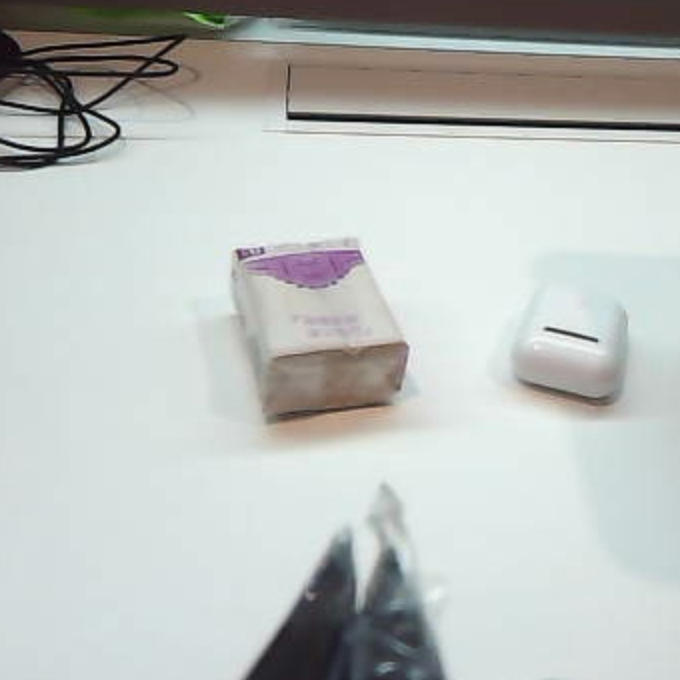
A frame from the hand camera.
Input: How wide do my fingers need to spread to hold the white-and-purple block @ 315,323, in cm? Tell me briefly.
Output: About 5.4 cm across.
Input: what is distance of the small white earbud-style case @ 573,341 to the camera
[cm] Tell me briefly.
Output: 34.1 cm.
